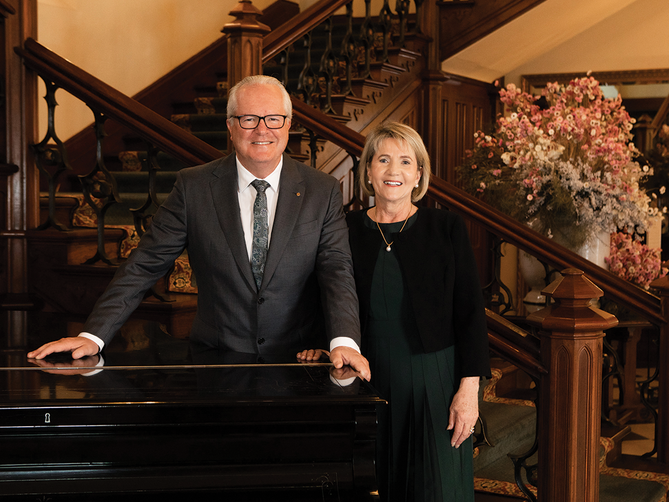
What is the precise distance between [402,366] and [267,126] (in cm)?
75

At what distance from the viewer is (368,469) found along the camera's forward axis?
1.38 meters

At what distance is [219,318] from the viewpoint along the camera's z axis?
1.97 metres

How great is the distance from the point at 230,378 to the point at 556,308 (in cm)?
131

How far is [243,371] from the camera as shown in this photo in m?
1.60

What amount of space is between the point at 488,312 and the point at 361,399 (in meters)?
1.27

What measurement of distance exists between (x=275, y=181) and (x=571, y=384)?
1.17 meters

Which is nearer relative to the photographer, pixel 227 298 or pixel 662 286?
pixel 227 298

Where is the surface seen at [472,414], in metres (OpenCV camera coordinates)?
(0.38, 0.45, 2.00)

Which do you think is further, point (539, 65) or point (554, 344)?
point (539, 65)

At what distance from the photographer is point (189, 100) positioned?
20.3 ft

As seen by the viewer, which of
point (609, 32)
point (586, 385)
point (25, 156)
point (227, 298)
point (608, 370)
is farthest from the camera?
point (609, 32)

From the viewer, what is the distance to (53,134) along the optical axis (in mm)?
3176

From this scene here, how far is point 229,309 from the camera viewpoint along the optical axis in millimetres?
1955

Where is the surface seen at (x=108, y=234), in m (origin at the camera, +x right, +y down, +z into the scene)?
(-1.09, -0.08, 3.49)

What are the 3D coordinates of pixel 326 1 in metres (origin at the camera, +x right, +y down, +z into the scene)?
(-0.04, -1.34, 3.91)

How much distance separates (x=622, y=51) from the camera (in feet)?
22.5

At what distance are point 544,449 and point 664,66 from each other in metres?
5.43

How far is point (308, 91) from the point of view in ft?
14.9

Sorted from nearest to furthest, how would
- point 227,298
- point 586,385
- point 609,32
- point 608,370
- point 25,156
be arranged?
point 227,298, point 586,385, point 25,156, point 608,370, point 609,32

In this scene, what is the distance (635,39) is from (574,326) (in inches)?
212

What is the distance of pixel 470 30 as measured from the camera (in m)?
5.99

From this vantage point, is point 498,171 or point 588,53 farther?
point 588,53
